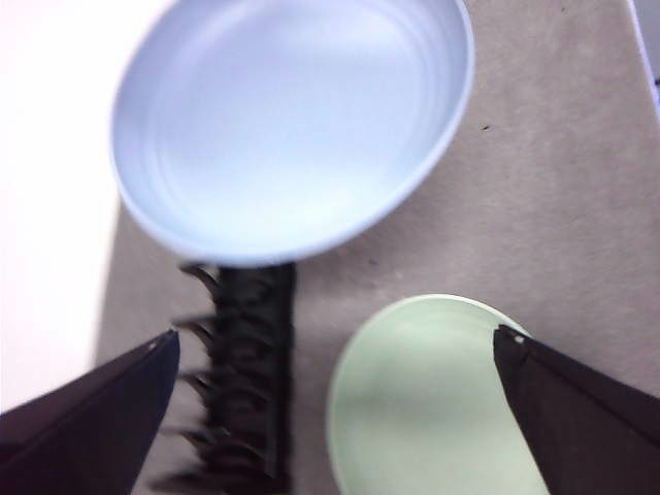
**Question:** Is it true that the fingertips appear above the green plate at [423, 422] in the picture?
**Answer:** Yes.

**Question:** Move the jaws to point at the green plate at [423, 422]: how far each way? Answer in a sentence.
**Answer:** The gripper is lined up with the green plate once it moves 0.070 m to the right and 0.198 m down.

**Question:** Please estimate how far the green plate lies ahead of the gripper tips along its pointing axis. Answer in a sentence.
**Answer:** The forward offset of the green plate from the gripper's fingertips along the gripper's pointing direction is 0.197 m.

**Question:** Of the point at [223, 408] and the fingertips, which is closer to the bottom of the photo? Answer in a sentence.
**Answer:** The point at [223, 408] is nearer the bottom of the photo than the fingertips.

